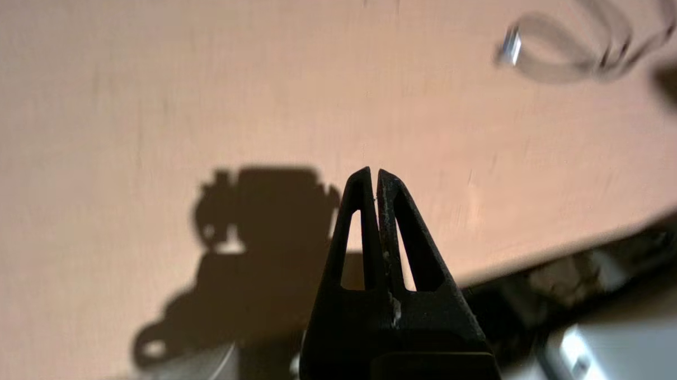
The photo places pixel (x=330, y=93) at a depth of 271mm.
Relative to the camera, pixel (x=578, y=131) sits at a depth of 291mm.
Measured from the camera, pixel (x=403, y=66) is 288mm away.
